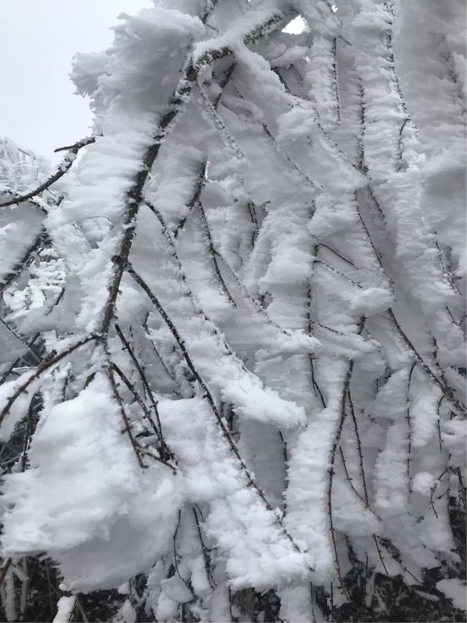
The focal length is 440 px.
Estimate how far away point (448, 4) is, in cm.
55.6
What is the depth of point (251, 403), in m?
0.507
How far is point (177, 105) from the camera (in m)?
0.480
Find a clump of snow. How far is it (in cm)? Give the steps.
Location: (371, 301)
Opposite edges: (350, 306), (393, 297)
Span in the image = √((393 - 350)² + (306 - 297)²) = 44 px
Actual span ≈ 6.5 cm
Depth = focal length · actual span / span in the image = 440 · 6.5 / 44 = 65.0 cm
